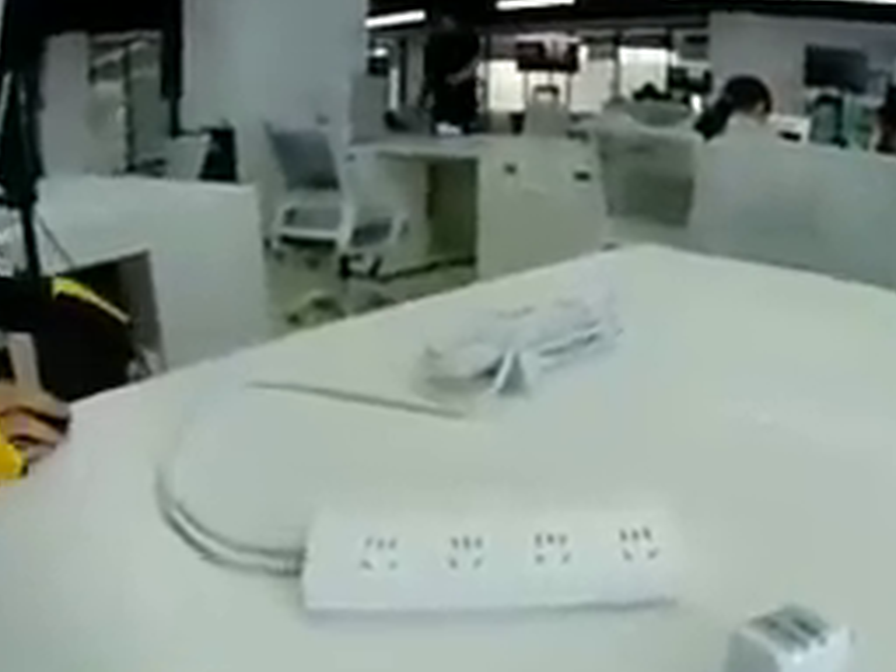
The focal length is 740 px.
the charger vs the power strip nearer camera: the charger
straight-line distance the power strip seen at (488, 561) to the charger seen at (789, 656): 15.9 centimeters
the power strip length: 19.5 centimeters
